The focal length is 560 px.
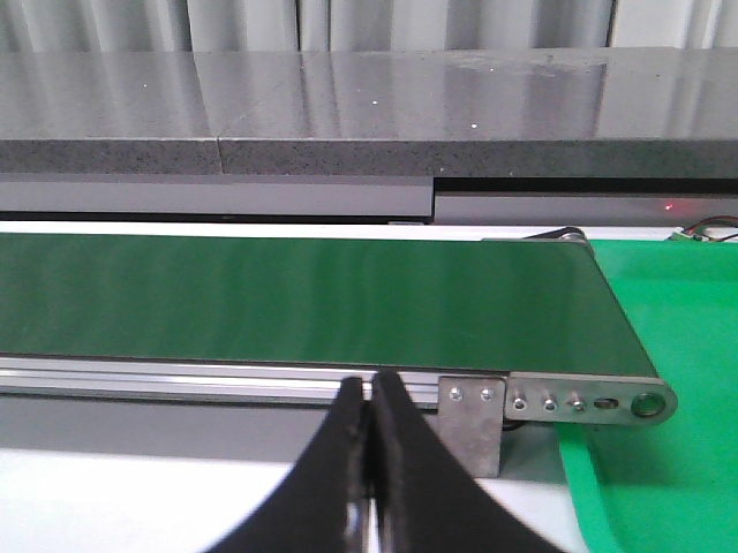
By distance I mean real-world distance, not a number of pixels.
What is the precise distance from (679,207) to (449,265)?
0.318 meters

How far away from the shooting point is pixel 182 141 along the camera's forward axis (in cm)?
56.6

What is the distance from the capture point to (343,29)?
1.040 metres

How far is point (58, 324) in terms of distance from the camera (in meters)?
0.331

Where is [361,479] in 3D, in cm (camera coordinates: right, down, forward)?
(-0.2, 3.0, 7.8)

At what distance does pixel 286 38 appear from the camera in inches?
42.48

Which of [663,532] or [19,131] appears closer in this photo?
[663,532]

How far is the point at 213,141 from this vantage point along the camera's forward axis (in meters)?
0.564

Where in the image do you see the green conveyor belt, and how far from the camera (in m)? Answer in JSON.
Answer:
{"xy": [301, 300], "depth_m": 0.346}

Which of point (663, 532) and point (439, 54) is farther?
point (439, 54)

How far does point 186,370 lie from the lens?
30.0 centimetres

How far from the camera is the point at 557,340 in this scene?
300 millimetres

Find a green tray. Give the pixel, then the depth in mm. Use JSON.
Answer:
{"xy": [669, 347], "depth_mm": 394}

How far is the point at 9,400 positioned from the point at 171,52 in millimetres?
919

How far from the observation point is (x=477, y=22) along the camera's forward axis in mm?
1030

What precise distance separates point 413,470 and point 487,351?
0.726 feet

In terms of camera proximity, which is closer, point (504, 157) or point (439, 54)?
point (504, 157)

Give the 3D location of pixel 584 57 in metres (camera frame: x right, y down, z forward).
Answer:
(0.348, -0.343, 0.941)

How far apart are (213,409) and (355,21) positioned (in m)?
0.864
